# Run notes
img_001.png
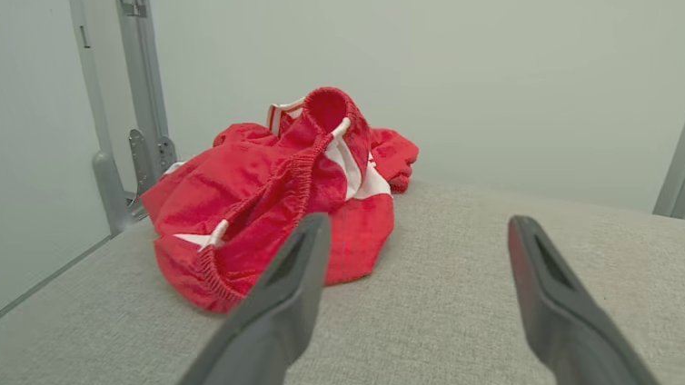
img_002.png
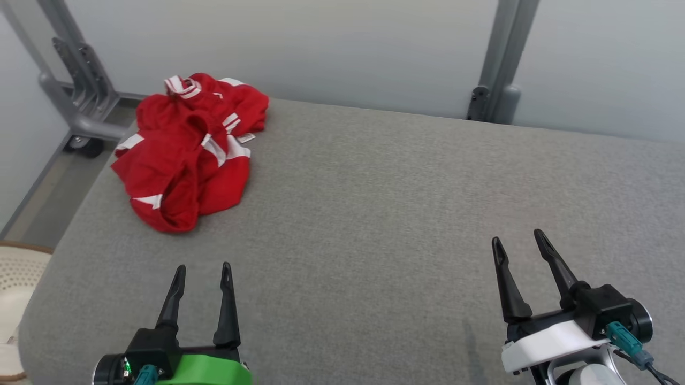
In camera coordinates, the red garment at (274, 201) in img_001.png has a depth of 0.332 meters.
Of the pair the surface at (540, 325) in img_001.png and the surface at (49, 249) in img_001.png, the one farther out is the surface at (49, 249) in img_001.png.
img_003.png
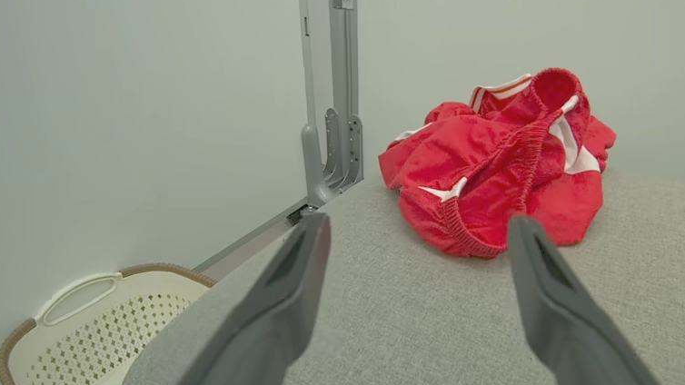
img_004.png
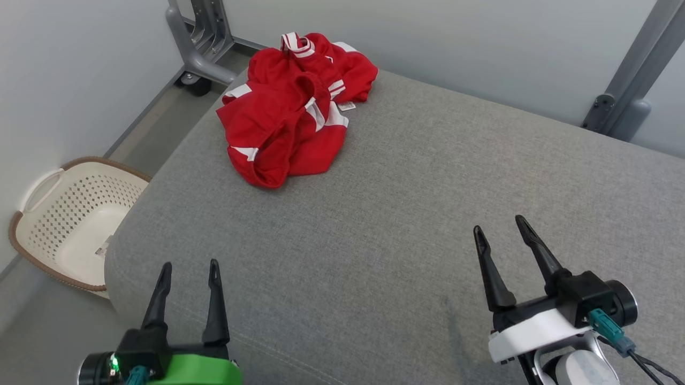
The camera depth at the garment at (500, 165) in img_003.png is 0.352 meters.
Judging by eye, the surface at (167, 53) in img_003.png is 0.676 meters from the camera.
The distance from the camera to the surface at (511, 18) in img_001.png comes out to 0.676 meters.
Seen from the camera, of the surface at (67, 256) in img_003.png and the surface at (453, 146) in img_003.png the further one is the surface at (67, 256) in img_003.png.
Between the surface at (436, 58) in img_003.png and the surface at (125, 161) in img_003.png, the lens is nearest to the surface at (125, 161) in img_003.png.
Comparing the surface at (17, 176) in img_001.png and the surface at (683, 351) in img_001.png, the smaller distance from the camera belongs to the surface at (683, 351) in img_001.png.
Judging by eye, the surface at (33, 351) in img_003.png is 0.605 meters from the camera.
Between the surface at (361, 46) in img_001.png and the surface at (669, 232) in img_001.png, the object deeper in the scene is the surface at (361, 46) in img_001.png.
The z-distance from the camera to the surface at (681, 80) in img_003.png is 0.645 meters.
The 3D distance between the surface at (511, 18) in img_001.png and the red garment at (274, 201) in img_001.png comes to 0.544 meters.
